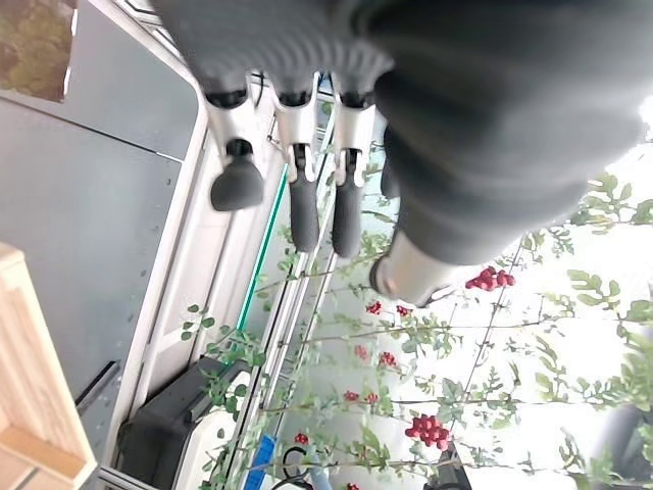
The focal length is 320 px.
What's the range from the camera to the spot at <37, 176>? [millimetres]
415 millimetres.
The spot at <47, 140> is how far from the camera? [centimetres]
41.7 centimetres.
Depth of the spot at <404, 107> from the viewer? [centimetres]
6.0 centimetres.
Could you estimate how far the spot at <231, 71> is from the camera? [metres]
0.083 metres.
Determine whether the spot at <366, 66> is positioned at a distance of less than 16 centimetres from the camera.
Yes.
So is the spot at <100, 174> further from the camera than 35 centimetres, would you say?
Yes.
